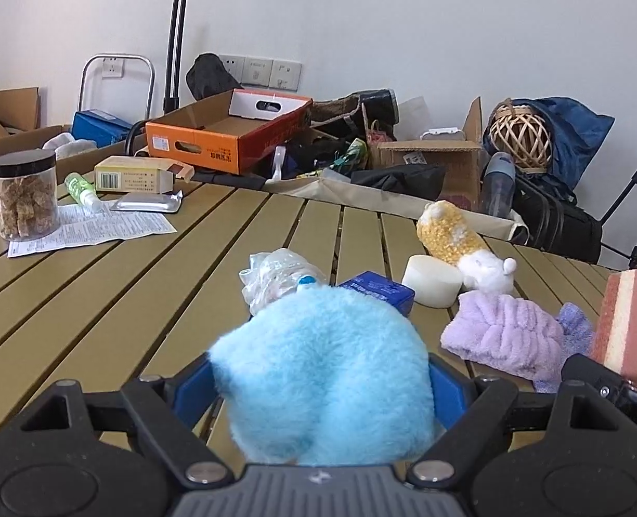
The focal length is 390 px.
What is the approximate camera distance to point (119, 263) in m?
0.351

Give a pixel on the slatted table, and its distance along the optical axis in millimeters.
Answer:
(80, 301), 285 millimeters

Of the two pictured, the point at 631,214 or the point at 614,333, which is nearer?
the point at 614,333

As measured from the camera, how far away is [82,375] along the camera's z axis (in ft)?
0.701

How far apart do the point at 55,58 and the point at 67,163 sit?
0.783 meters

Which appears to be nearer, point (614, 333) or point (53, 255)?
point (614, 333)

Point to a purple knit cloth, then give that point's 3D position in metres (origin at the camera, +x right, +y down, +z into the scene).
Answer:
(576, 332), at (0.265, 0.075, 0.328)

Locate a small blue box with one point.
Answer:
(379, 291)

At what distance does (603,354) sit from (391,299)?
182 mm

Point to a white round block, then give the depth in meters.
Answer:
[431, 280], 0.364 meters

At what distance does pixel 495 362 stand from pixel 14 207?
20.07 inches

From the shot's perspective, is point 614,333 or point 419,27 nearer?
point 614,333

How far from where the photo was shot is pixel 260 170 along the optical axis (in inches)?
28.64

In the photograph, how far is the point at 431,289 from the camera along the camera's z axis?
1.193ft

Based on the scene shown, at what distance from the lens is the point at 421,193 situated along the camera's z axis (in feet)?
2.166

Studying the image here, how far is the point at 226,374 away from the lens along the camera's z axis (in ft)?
0.396

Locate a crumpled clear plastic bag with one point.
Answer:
[280,278]

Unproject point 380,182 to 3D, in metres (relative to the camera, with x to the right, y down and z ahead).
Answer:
(0.106, -0.131, 0.650)

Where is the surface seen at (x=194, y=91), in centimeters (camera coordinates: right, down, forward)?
(-35.5, -48.1, 100.1)

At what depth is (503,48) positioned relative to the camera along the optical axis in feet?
3.129

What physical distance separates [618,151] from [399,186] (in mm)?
1003

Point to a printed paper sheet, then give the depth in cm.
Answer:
(90, 228), 40.9 cm

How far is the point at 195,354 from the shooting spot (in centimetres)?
25.8
